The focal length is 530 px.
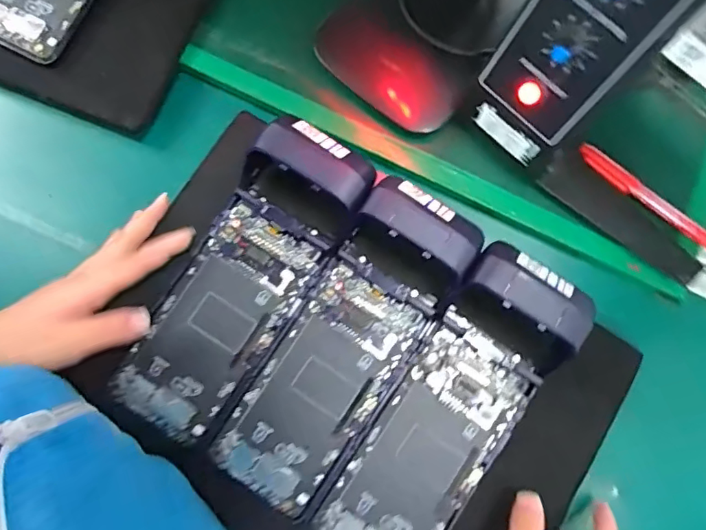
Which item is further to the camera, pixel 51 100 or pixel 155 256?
pixel 51 100

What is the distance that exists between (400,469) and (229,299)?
0.521ft

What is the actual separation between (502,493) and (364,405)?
0.11 meters

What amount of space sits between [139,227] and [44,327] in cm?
8.7

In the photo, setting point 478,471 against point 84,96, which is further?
point 84,96

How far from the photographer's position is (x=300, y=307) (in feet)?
1.17

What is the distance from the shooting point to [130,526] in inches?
9.74

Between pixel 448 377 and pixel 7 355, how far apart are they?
0.864 feet

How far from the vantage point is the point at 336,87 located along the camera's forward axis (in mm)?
398

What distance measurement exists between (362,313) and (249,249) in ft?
0.29

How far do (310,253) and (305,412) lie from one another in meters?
0.11

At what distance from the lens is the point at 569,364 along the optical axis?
0.37 metres

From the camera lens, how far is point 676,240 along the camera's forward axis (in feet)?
1.22

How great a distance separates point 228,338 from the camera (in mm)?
353

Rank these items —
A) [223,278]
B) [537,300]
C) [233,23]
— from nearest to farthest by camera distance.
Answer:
[537,300]
[223,278]
[233,23]

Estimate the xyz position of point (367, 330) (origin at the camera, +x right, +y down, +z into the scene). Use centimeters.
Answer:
(0.9, 4.4, 35.5)

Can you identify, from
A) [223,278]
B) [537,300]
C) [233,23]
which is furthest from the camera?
[233,23]

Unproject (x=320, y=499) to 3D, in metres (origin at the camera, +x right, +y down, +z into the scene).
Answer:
(-0.021, 0.150, 0.336)

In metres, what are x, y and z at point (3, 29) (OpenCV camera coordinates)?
(-0.247, -0.166, 0.376)

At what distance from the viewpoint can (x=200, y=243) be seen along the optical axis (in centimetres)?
36.2

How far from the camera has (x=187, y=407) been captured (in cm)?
34.5

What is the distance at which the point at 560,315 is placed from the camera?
32.1 cm
